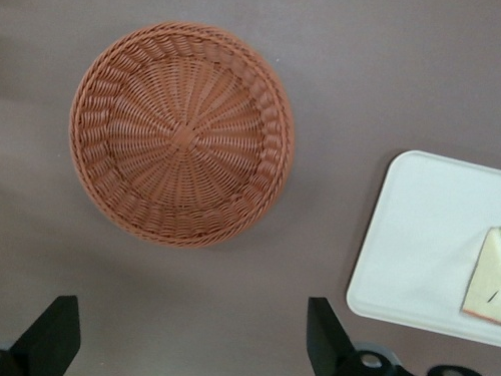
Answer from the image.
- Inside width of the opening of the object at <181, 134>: 27.4 centimeters
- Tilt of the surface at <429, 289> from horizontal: 0°
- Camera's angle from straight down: 15°
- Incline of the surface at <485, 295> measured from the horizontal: 0°
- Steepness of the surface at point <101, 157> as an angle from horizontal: 53°
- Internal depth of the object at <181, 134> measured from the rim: 4.5 centimeters
